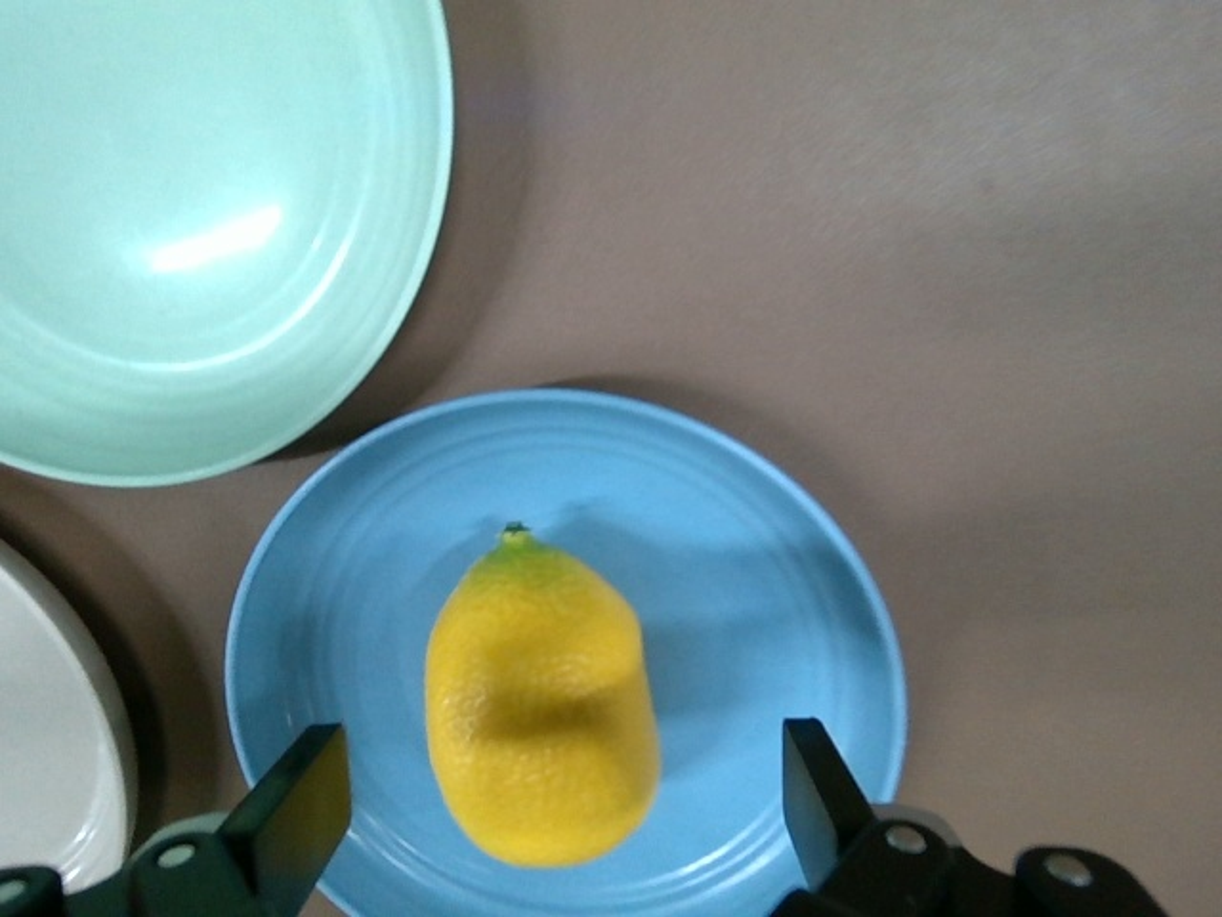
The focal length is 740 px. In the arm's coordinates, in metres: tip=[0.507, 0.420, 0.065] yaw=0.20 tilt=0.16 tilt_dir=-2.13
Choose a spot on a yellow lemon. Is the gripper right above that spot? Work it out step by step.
Yellow lemon: pixel (545, 700)
Where the gripper would land: (570, 720)
Gap right in the image ~ -0.005 m
Gap up in the image ~ 0.004 m
Image right, in the arm's axes = (cos(yaw), sin(yaw)) = (cos(0.20), sin(0.20)) = (0.980, 0.199)
Image up, in the arm's axes = (-sin(yaw), cos(yaw)) = (-0.199, 0.980)
Move = gap right * image right + gap up * image up = -0.005 * (0.980, 0.199) + 0.004 * (-0.199, 0.980) = (-0.006, 0.003) m
New position = tip + move = (0.507, 0.420) + (-0.006, 0.003) = (0.501, 0.423) m
Distance to move = sqrt((-0.006)**2 + 0.003**2) = 0.007 m
Lined up (within 0.02 m)? 0.007 < 0.02, so yes
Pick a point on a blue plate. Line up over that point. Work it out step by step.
Blue plate: pixel (762, 575)
Where the gripper would land: (570, 720)
Gap right in the image ~ 0.048 m
Gap up in the image ~ 0.015 m
Image right, in the arm's axes = (cos(yaw), sin(yaw)) = (cos(0.20), sin(0.20)) = (0.980, 0.199)
Image up, in the arm's axes = (-sin(yaw), cos(yaw)) = (-0.199, 0.980)
Move = gap right * image right + gap up * image up = 0.048 * (0.980, 0.199) + 0.015 * (-0.199, 0.980) = (0.044, 0.024) m
New position = tip + move = (0.507, 0.420) + (0.044, 0.024) = (0.551, 0.444) m
Distance to move = sqrt(0.044**2 + 0.024**2) = 0.050 m
Lined up to begin with (within 0.02 m)? 0.050 >= 0.02, so no
